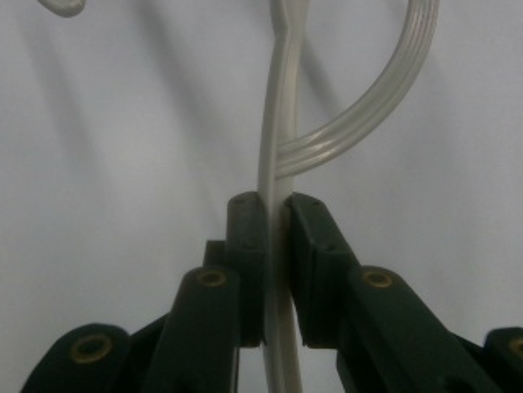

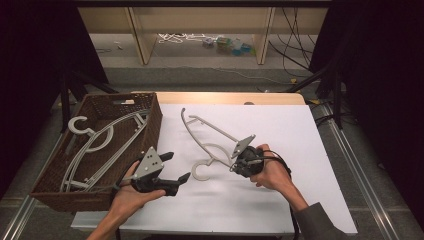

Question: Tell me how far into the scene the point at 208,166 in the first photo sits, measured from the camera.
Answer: The point at 208,166 in the first photo sits about 16.2 centimetres away.

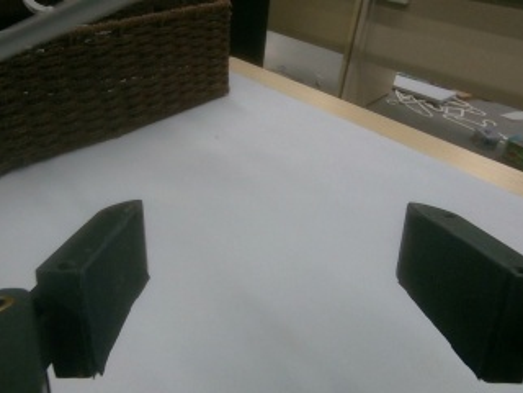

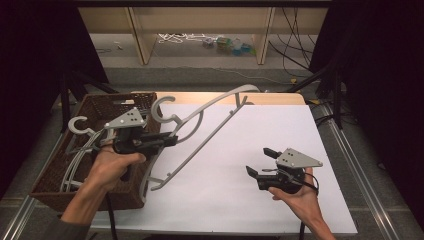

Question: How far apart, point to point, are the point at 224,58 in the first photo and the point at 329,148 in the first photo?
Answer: Best guess: 10.5 centimetres.

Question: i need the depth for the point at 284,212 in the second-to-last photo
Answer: Close to 32.6 centimetres.

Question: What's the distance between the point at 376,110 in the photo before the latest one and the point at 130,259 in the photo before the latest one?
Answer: I get 204.2 centimetres.

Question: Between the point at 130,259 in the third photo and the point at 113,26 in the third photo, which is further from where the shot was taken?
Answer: The point at 113,26 in the third photo sits farther back.

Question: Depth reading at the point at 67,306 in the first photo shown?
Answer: 14.1 centimetres, roughly.

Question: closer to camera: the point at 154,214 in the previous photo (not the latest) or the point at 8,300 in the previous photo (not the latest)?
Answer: The point at 8,300 in the previous photo (not the latest) sits closer.

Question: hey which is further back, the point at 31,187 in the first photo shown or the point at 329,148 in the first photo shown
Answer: That's the point at 31,187 in the first photo shown.

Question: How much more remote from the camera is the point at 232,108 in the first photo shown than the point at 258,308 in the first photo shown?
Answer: by 9.6 centimetres

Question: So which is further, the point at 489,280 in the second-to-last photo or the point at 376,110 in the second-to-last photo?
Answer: That would be the point at 376,110 in the second-to-last photo.

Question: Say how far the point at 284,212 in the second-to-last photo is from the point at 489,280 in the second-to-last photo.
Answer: Roughly 25.4 centimetres in a straight line.

